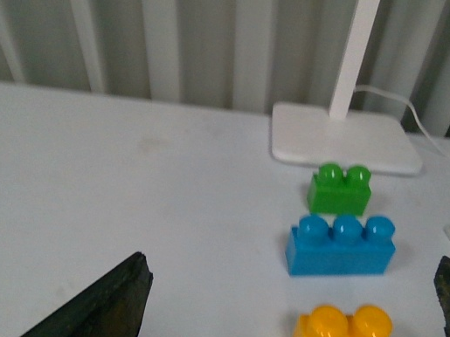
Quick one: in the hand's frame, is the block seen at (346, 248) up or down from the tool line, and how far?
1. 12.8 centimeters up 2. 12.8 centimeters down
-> 2
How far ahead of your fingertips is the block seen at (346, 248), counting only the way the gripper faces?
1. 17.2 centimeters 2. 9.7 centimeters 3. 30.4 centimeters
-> 1
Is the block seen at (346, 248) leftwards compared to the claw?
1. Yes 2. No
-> 2
